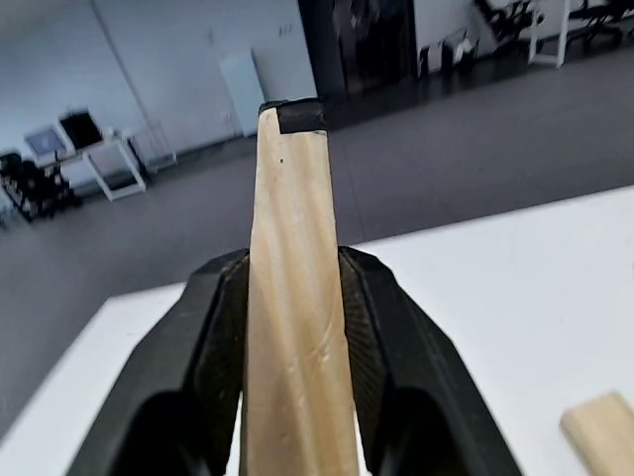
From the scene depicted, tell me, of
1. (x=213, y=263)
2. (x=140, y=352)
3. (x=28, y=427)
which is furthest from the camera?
(x=28, y=427)

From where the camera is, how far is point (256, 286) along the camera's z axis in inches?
3.39

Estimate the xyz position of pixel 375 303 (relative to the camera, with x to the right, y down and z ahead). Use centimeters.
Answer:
(1.4, 1.2, 6.5)

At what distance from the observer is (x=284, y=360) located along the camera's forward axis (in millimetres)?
77

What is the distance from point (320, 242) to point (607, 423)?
20.9 centimetres

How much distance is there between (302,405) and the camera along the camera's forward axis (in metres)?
0.074

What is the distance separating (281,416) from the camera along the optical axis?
0.073 meters

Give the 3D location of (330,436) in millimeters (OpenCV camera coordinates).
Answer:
(4, 45, 72)

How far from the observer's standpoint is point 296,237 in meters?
0.091

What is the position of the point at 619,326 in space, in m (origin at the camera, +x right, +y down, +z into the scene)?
(0.244, 0.061, 0.236)

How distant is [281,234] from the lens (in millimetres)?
92

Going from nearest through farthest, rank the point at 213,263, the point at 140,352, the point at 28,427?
the point at 140,352 < the point at 213,263 < the point at 28,427

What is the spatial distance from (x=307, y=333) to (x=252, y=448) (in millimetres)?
30

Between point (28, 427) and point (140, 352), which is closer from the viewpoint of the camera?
point (140, 352)

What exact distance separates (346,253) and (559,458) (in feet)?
0.696

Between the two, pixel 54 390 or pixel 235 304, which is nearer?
pixel 235 304

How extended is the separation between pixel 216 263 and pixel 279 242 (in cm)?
2.0

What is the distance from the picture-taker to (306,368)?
0.076 m

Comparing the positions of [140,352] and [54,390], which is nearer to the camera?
[140,352]

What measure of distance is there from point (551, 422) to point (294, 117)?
24.8 centimetres

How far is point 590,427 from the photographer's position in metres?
0.169

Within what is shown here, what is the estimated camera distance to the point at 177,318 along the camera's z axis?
0.201 ft

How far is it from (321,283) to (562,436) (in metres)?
0.218
